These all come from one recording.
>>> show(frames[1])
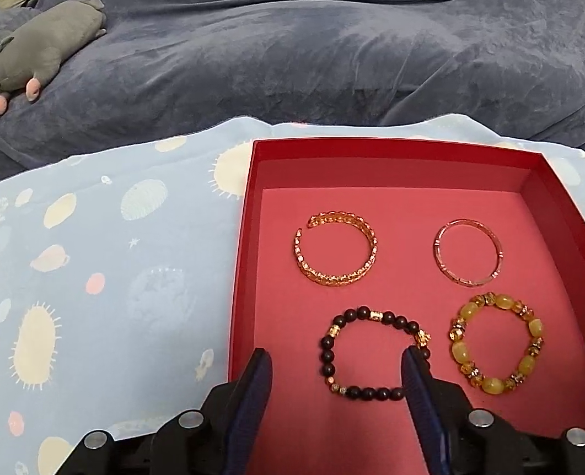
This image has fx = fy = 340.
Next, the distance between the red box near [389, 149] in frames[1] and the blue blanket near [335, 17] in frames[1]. 65.5 centimeters
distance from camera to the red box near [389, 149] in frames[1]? 24.1 centimeters
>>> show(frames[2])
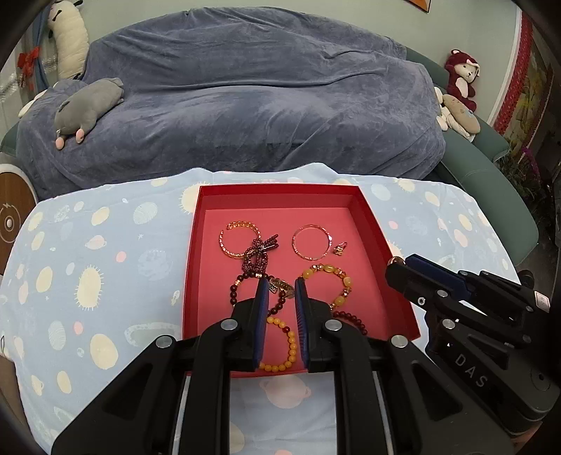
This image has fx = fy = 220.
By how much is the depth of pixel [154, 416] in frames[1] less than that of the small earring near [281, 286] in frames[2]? 8.8 centimeters
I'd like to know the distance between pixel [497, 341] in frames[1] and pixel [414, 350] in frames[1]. 11.8 centimeters
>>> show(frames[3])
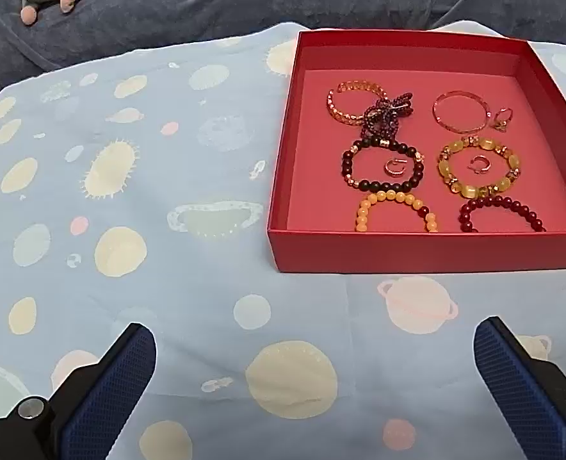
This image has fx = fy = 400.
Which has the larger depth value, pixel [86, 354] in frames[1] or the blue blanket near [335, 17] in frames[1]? The blue blanket near [335, 17] in frames[1]
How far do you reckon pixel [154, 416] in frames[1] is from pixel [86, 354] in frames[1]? 6.9 centimeters
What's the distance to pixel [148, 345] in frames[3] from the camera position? 11.2 centimeters
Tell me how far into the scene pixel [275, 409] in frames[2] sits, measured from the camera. 16.3 centimeters
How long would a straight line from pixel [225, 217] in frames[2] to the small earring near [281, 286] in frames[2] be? 13.3 centimeters
